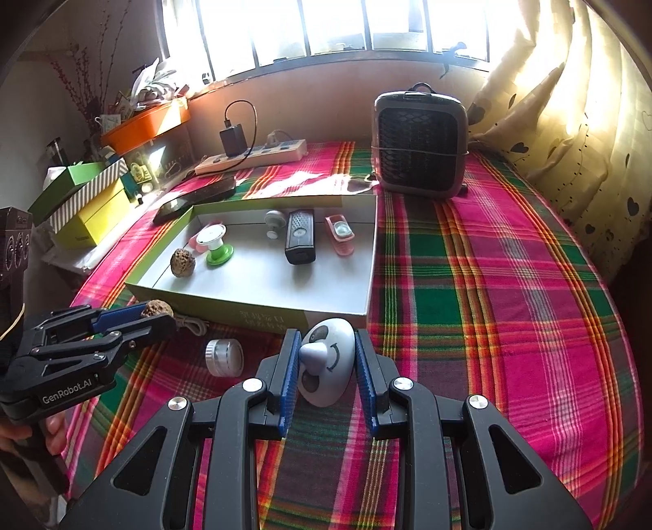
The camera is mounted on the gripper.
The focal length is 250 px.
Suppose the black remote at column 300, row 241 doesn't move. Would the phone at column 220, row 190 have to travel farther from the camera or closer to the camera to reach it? closer
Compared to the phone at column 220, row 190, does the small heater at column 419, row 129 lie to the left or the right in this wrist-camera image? right
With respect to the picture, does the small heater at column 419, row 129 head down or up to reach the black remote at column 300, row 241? down
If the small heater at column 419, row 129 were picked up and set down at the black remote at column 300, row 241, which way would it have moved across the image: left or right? left
